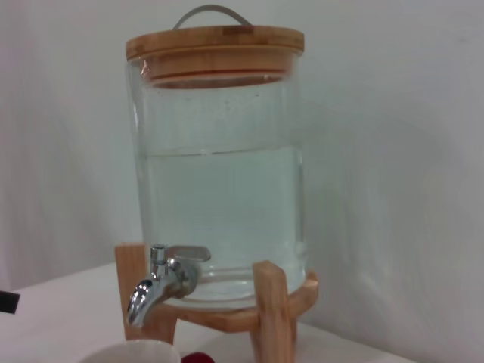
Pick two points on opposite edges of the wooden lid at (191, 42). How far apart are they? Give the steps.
Actual size ≈ 14.1 cm
Endpoints: (126, 44), (303, 39)
Size in the image = √((303 − 126)² + (44 − 39)²) = 177 px
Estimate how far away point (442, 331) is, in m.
0.461
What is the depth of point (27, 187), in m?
1.126
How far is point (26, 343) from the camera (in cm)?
57.6
